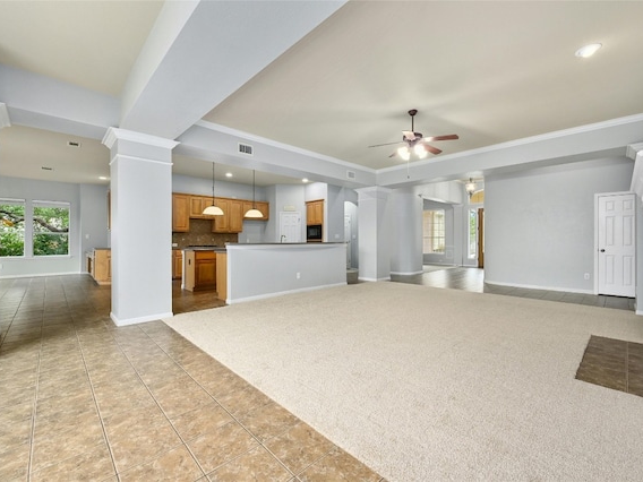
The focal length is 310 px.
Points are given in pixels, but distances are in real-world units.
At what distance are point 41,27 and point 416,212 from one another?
8.90m

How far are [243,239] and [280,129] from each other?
5783mm

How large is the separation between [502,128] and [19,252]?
12.1 meters

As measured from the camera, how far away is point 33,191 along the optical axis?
879cm

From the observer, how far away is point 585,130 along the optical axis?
15.4 ft

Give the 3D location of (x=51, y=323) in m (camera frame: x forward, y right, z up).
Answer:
(4.15, -3.57, -1.09)

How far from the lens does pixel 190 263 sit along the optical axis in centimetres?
679

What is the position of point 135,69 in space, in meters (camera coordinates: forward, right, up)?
(3.18, -1.89, 1.75)

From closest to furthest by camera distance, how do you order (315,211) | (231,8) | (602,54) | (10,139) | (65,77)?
(231,8) → (602,54) → (65,77) → (10,139) → (315,211)

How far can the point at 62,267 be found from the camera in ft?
30.7

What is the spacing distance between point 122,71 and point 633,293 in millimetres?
8696

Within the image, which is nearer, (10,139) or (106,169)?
(10,139)

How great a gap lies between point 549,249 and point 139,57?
25.4ft

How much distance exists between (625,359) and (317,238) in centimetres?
794

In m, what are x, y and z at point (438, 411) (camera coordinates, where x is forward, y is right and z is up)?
(1.94, 0.75, -1.09)

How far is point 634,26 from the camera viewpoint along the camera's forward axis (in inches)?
99.3

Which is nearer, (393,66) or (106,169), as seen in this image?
(393,66)

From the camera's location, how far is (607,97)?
376 cm

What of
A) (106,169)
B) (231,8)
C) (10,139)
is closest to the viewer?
(231,8)

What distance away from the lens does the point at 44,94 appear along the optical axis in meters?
3.46

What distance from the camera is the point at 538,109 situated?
410 cm

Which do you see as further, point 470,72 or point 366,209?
point 366,209

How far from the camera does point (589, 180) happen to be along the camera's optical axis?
5.96 m
